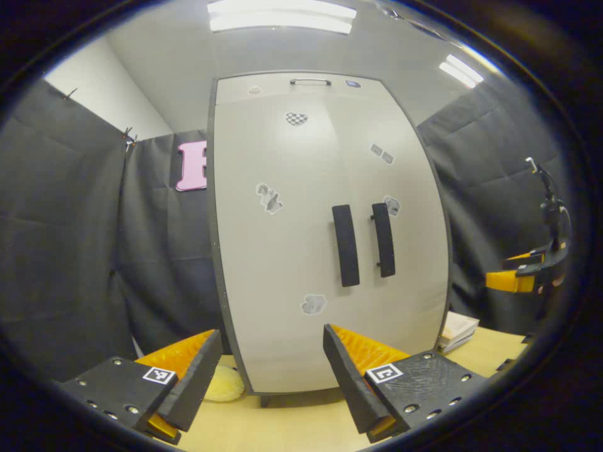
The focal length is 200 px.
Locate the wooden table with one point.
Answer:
(292, 427)

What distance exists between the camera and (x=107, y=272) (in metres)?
0.570

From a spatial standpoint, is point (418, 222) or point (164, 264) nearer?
point (418, 222)

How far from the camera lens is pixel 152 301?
691 mm

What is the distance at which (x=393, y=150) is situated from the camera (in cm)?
43.9

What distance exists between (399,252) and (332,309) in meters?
0.194

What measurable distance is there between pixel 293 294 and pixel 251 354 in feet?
0.578

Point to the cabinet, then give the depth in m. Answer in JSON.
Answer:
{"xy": [304, 251], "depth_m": 0.365}

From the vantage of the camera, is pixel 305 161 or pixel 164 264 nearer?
pixel 305 161

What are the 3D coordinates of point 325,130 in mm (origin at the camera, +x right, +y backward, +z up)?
(63, -415, 249)

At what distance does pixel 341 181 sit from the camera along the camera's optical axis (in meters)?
0.396

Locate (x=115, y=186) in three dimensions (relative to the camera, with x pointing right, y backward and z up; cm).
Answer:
(-100.3, -73.1, 26.2)

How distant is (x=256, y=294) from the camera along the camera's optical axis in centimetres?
34.3

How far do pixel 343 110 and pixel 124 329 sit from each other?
1272 mm

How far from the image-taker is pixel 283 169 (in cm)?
38.2

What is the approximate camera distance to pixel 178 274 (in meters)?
0.783

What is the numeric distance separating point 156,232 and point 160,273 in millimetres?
234

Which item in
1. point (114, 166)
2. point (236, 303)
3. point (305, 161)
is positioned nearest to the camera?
point (236, 303)

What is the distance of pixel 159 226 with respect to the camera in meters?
0.813
